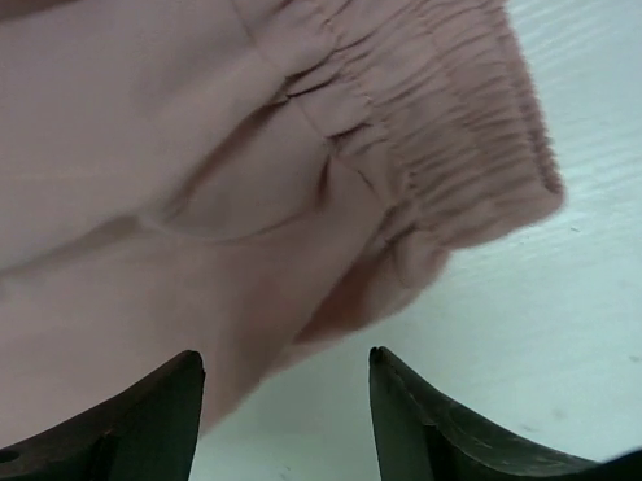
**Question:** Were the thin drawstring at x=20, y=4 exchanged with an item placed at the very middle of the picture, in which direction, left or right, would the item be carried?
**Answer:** left

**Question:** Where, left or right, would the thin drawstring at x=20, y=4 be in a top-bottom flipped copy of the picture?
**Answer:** left

